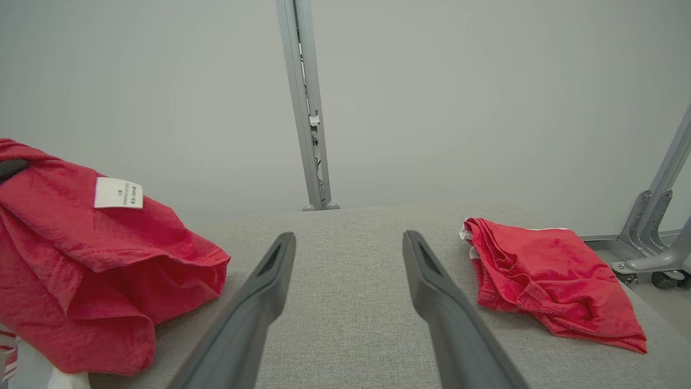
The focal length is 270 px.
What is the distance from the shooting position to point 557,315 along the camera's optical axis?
0.780 ft

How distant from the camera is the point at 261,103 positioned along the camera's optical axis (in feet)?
2.20

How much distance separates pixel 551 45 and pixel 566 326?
68.3cm

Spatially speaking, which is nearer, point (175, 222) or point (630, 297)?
point (175, 222)

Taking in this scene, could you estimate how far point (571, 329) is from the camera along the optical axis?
0.24 meters

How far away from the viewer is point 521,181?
0.76 meters

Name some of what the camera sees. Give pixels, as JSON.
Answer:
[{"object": "castor", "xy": [664, 280]}]

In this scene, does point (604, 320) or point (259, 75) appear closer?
point (604, 320)

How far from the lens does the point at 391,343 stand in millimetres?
244

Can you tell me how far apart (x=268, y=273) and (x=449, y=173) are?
29.73 inches

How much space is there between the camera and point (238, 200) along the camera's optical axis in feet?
2.59

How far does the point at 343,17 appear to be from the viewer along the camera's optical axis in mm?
589

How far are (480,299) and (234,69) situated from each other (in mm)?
697

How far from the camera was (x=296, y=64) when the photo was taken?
632 millimetres

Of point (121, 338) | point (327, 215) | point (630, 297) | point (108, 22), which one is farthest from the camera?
point (108, 22)

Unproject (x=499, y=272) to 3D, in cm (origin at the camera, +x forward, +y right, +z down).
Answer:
(25.1, 14.7, 5.5)

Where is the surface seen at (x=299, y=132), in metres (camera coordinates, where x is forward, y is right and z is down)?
(0.703, -0.119, -0.220)

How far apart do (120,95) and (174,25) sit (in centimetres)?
23.0
